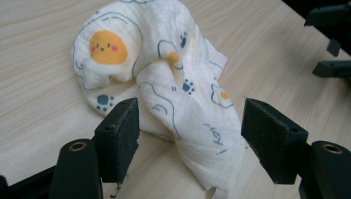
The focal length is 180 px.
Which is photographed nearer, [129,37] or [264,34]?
[129,37]

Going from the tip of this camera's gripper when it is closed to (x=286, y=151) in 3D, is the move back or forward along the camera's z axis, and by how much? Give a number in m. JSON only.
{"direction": "back", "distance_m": 0.045}

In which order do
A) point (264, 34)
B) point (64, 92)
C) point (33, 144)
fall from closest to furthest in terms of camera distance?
point (33, 144)
point (64, 92)
point (264, 34)

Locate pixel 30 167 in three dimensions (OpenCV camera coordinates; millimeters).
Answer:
(-103, 48, 126)

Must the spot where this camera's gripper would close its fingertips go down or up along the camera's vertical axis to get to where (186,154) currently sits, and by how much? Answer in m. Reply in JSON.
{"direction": "down", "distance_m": 0.036}

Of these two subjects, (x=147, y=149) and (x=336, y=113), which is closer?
(x=147, y=149)

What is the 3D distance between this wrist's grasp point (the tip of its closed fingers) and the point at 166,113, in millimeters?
22

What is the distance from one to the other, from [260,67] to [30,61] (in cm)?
26.7

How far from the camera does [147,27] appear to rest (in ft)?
0.489

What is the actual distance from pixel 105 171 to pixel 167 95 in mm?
74

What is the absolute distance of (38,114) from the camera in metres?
0.142

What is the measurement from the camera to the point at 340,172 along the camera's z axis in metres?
0.053

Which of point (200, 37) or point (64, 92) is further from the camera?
point (200, 37)

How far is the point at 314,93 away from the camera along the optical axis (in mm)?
260

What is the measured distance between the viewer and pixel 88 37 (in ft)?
0.503

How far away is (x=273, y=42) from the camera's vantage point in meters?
0.288

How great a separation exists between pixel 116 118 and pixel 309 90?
28.8 centimetres

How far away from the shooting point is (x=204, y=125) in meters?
0.148

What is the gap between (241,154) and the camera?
0.504 ft

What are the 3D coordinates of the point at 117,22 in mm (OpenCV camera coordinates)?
(-52, -69, 160)

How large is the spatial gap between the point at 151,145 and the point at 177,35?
100 millimetres

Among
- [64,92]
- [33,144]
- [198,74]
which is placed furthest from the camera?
[198,74]

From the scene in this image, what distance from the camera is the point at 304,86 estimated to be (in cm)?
26.2

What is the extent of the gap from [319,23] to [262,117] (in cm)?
25.2

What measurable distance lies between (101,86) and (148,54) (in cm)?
4.7

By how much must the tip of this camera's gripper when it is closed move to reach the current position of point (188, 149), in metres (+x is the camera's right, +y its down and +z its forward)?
(0.000, 0.030, 0.021)

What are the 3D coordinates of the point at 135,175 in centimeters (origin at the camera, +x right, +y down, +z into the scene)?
(-3.2, 6.1, 14.5)
